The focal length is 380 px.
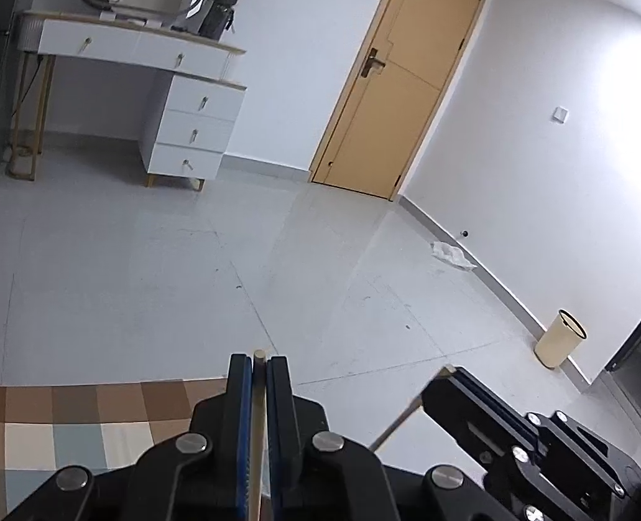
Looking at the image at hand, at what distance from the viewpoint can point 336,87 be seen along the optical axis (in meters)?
2.287

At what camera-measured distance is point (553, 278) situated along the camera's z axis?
217.8 centimetres

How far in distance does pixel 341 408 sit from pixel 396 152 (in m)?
2.303

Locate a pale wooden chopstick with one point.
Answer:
[257, 447]

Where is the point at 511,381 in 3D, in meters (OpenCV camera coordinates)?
(0.941, 0.560, 1.624)

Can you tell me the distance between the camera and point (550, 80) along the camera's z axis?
2096mm

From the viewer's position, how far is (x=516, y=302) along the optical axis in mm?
2372

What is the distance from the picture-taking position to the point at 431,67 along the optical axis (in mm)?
2551

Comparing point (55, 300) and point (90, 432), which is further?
point (55, 300)

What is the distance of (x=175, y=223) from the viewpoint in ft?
4.875

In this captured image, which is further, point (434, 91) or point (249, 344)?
point (434, 91)

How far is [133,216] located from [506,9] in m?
3.001

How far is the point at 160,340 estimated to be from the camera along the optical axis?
0.972m

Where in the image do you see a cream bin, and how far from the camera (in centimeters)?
(559, 339), 187.4 centimeters

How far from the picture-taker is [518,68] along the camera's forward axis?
2.284 meters

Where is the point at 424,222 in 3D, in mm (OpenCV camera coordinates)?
(848, -305, 3013)

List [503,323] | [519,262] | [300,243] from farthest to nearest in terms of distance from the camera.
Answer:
[519,262]
[503,323]
[300,243]

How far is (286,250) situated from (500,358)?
3.959 feet

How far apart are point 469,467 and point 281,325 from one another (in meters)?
0.811
